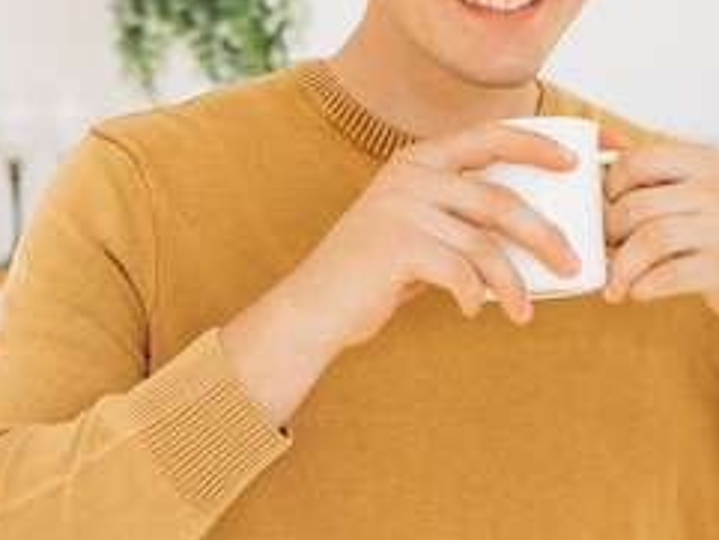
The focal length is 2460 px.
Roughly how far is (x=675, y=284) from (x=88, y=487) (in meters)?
0.36

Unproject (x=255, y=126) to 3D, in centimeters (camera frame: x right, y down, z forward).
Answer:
(-7, -10, 169)

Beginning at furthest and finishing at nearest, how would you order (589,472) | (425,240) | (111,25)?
(111,25)
(589,472)
(425,240)

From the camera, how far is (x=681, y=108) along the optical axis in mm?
3924

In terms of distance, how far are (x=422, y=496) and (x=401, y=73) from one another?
0.96 ft

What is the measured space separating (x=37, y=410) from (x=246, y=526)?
0.18 meters

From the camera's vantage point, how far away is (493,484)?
1.61m

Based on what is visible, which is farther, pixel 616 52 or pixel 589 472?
pixel 616 52

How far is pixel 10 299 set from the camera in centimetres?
153

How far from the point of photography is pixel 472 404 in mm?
1633

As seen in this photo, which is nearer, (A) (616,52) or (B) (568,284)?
(B) (568,284)

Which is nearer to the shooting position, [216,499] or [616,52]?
[216,499]

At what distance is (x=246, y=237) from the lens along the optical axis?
1634 millimetres

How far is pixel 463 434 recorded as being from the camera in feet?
5.32

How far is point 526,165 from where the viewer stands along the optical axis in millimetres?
1372

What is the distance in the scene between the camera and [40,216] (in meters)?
1.59

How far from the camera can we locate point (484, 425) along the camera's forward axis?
64.2 inches

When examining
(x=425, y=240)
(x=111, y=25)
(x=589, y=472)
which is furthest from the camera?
(x=111, y=25)

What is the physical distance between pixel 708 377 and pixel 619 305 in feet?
0.25

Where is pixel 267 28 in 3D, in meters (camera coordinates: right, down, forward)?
(-0.12, -0.31, 3.18)

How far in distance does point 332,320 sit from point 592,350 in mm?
328

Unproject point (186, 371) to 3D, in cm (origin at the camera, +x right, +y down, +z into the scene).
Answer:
(-10, 6, 139)

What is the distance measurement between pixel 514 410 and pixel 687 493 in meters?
0.13
